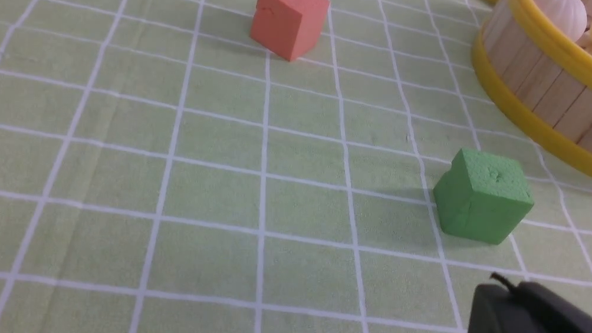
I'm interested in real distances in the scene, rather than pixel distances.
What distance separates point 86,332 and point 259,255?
7.9cm

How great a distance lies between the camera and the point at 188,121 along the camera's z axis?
29.1 cm

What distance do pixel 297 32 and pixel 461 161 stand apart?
135mm

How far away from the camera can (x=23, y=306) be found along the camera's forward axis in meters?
0.196

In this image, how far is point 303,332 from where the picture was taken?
22.1 centimetres

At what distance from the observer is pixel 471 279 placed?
268 millimetres

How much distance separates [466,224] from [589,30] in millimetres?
280

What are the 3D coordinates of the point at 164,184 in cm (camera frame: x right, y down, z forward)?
(-6.3, 0.9, 25.6)

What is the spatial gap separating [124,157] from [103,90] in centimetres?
5.0

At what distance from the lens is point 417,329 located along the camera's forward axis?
0.238 m

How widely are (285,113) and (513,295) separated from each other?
0.227m

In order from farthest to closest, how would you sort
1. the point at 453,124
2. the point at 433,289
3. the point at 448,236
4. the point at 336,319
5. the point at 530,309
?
the point at 453,124 > the point at 448,236 > the point at 433,289 > the point at 336,319 > the point at 530,309

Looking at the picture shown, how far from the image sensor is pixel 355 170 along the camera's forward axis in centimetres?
30.2

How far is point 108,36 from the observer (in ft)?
1.060

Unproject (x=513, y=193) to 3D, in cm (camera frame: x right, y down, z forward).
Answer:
(11.1, 1.4, 27.2)

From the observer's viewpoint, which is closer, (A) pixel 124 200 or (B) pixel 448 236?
(A) pixel 124 200

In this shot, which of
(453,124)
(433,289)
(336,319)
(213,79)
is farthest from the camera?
(453,124)

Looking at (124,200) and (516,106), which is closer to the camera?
(124,200)

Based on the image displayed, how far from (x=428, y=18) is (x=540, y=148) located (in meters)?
0.159

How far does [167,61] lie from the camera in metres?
0.322

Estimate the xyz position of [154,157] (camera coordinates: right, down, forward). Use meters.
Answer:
(-0.070, -0.005, 0.266)

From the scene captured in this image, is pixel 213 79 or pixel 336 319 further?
pixel 213 79

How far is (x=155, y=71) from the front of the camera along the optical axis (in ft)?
1.028
